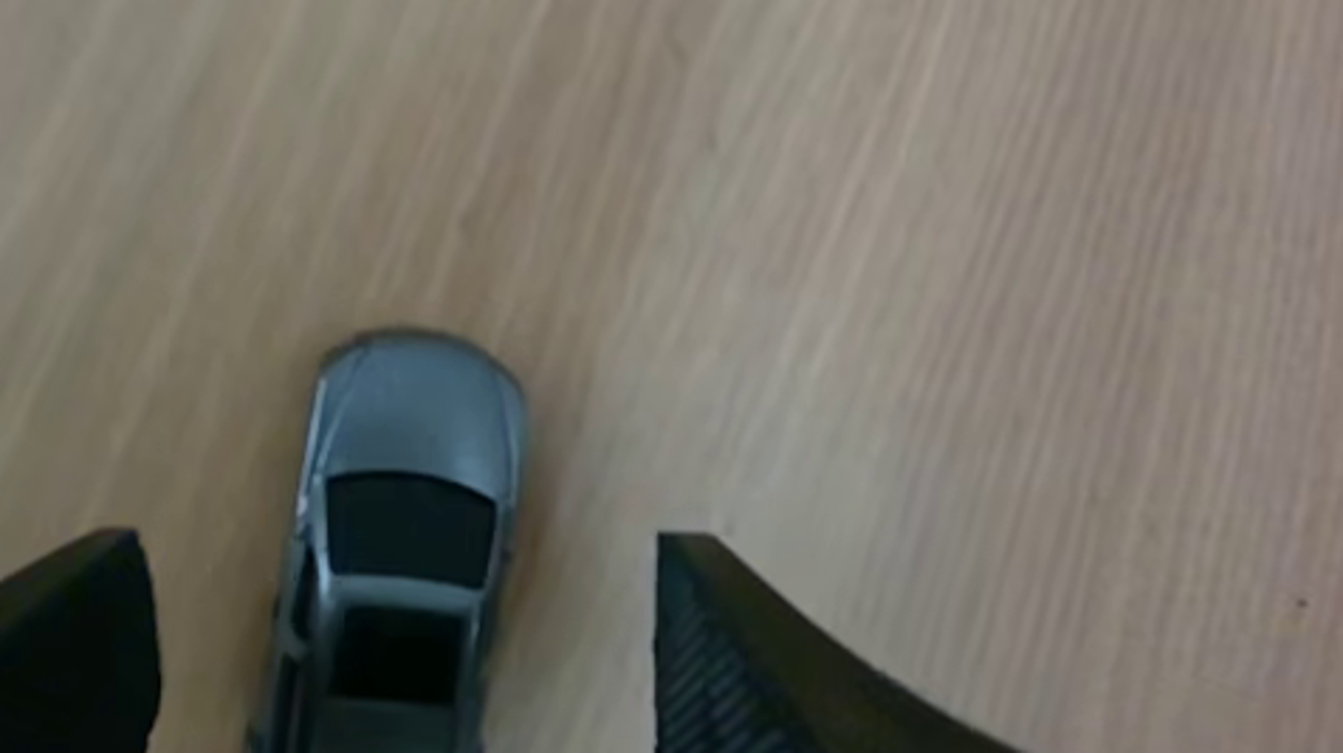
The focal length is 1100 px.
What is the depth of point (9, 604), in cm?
9.7
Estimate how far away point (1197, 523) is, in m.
0.164
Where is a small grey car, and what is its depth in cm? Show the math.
Position in the image: (387, 647)
Edges: (274, 612), (489, 643)
Size in pixels = sqrt((489 - 274)**2 + (643 - 612)**2) = 217 px
Real size ~ 2.4 cm
Depth = focal length * real size / size in pixels = 1100 * 2.4 / 217 = 12.2 cm
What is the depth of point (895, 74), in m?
0.161
